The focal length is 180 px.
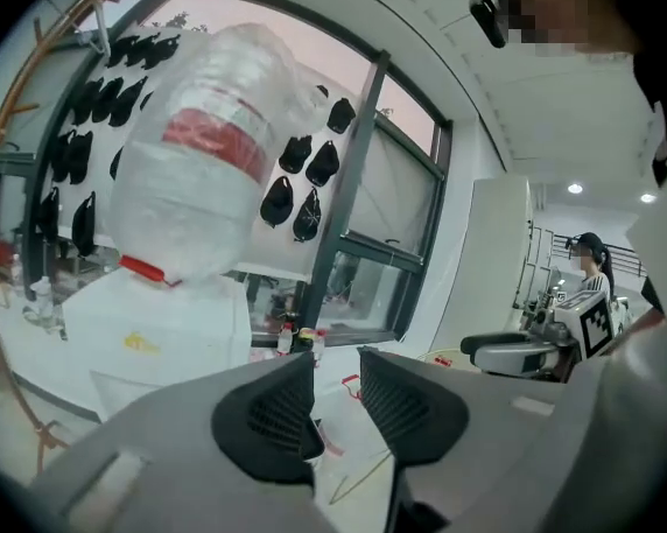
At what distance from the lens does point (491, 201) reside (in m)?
1.015

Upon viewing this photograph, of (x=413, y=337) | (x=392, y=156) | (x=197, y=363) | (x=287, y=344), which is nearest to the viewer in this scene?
(x=197, y=363)

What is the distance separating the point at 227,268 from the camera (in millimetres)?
312

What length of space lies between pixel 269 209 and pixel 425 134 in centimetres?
154.8

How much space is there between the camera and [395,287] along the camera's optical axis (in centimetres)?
153.8

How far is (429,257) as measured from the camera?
1.412 m

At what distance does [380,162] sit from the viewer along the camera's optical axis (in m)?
1.035

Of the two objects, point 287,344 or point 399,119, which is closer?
point 287,344

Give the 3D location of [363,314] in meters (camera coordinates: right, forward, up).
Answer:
(0.244, 1.405, -0.393)

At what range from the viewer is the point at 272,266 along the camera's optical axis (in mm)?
904

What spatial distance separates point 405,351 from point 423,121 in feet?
6.742

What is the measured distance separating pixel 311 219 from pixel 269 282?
0.417 meters

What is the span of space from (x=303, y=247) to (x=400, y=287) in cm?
100.8

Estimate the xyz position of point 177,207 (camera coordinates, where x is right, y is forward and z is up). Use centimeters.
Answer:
(-20.9, 18.8, 8.1)

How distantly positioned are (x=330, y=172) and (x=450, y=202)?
1.104m

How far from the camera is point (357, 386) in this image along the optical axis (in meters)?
0.661

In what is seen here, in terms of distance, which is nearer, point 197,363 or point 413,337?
point 197,363

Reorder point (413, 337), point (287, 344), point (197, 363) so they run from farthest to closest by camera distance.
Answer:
point (413, 337) > point (287, 344) > point (197, 363)

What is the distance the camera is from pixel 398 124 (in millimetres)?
1111

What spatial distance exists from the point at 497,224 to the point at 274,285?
5.069 ft

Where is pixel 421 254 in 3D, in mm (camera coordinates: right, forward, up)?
(751, 1413, 103)

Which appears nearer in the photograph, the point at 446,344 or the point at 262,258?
the point at 262,258

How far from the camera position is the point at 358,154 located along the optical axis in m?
0.921
